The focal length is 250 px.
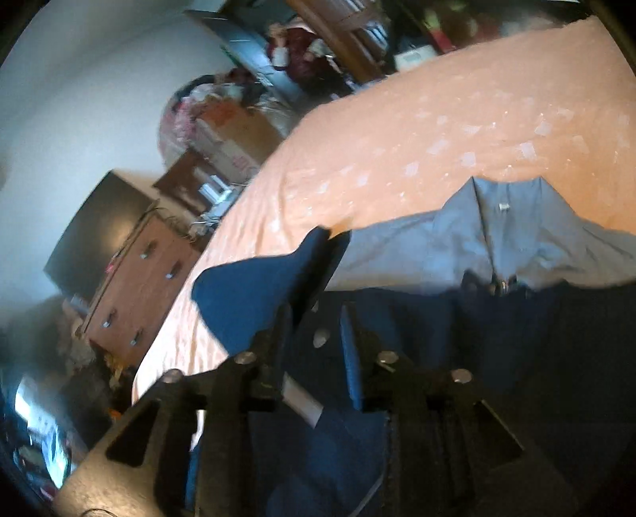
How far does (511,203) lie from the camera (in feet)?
0.681

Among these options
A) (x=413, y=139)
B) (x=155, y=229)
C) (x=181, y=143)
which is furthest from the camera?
(x=181, y=143)

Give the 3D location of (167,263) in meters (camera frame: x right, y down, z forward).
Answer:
(-0.838, 0.045, 1.229)

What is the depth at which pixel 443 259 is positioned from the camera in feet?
0.819

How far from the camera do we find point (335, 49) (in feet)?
4.693

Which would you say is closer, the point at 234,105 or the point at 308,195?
the point at 308,195

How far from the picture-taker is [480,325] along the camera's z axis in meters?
0.168

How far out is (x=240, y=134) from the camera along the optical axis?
1.590 meters

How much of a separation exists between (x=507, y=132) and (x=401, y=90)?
0.507 meters

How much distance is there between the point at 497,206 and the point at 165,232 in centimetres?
148.8

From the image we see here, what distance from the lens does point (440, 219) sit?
0.281 meters

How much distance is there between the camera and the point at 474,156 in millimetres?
300

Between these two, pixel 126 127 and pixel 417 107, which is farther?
pixel 126 127

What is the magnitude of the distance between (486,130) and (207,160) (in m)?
1.811

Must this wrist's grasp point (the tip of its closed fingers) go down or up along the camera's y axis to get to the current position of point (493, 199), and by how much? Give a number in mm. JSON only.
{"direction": "up", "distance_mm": 103}

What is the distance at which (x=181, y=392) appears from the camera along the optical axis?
6.2cm

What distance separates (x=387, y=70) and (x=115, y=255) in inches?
79.82

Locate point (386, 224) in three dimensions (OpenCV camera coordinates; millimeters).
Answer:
(106, -44, 343)

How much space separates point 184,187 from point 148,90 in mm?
1067

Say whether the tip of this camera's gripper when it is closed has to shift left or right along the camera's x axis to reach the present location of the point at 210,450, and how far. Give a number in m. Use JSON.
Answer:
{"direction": "left", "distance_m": 0.026}

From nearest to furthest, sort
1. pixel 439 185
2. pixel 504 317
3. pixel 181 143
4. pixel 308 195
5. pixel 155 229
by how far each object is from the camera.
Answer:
pixel 504 317
pixel 439 185
pixel 308 195
pixel 155 229
pixel 181 143

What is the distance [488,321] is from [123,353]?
59.42 inches

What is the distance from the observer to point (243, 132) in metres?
1.610

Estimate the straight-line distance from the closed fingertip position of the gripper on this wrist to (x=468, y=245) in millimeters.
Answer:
209

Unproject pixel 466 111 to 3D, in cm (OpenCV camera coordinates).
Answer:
(31.4, -29.4, 36.7)

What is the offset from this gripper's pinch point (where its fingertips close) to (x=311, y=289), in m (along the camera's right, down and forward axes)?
(-0.004, 0.013, 0.223)
